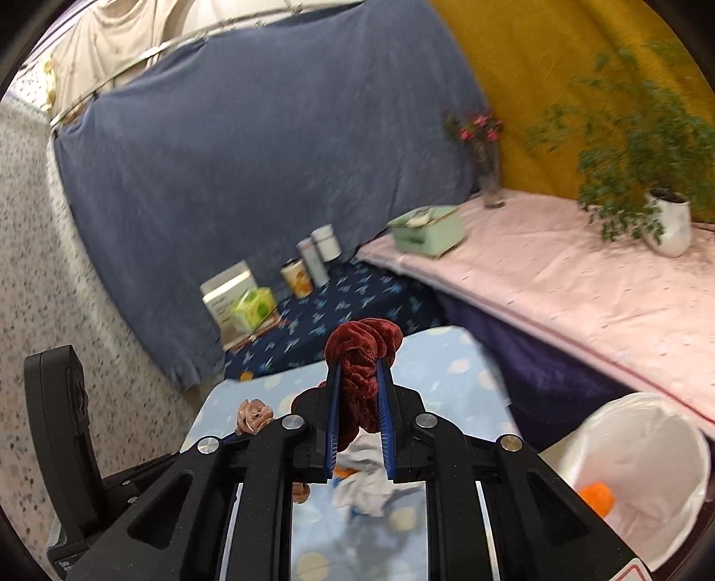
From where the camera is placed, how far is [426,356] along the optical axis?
0.501 m

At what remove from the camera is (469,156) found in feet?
3.362

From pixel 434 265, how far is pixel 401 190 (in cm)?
52.5

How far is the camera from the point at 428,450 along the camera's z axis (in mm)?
66

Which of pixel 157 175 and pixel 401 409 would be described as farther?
pixel 157 175

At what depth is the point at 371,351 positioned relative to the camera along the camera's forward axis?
0.379 feet

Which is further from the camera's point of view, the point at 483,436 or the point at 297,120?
the point at 297,120

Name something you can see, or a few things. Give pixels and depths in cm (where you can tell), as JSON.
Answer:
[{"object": "orange scrap", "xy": [597, 498]}, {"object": "white liner", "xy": [635, 452]}, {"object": "potted plant", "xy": [666, 224]}, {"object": "dark red velvet scrunchie", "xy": [364, 335]}, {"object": "pink-covered ledge", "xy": [581, 286], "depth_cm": 41.6}, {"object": "mint box", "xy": [425, 233], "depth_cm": 70.5}]

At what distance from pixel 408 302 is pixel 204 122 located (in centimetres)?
96.6

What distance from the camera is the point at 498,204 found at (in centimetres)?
98.9

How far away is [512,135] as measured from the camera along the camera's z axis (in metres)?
0.824

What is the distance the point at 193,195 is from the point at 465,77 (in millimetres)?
1125

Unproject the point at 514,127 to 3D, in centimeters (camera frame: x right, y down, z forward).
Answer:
(59.6, -66.6, 78.9)

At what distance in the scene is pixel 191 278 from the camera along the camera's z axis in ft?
2.955

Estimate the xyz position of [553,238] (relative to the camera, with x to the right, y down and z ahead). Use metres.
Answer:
(0.526, -0.167, 0.606)

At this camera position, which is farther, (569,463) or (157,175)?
(157,175)

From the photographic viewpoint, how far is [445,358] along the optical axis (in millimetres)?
475

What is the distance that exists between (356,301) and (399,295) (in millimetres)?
136
